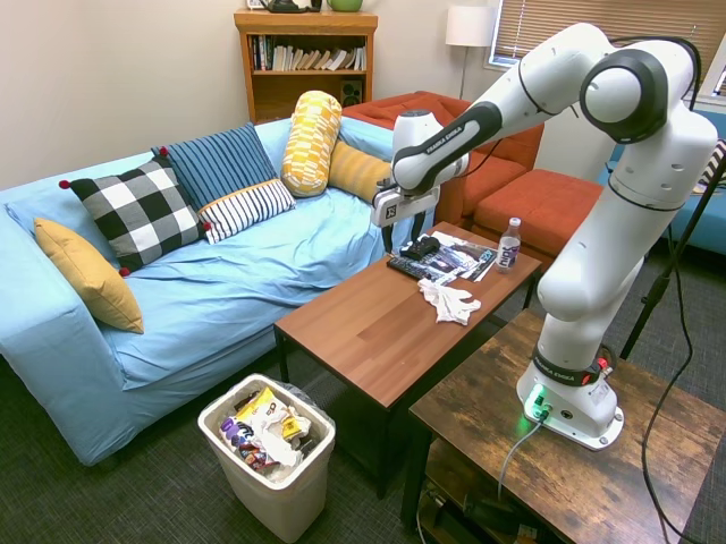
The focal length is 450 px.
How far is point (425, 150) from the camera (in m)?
0.86
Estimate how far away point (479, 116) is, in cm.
77.3
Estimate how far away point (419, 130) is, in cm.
96.4
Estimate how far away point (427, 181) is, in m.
0.89
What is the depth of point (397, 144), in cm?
99.6
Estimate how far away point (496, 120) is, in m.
0.77
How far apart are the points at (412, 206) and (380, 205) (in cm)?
10.6
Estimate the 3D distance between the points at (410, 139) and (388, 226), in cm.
22.1
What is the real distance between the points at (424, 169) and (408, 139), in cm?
13.4
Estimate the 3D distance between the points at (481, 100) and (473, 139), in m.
0.07
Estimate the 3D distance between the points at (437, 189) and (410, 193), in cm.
23.0
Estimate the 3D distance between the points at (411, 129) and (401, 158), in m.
0.10
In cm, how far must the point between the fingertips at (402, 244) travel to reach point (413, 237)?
4.0
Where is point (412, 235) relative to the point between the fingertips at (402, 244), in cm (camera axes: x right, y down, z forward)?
2.9, -2.5, 1.6
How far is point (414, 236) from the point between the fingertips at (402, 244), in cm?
4.2
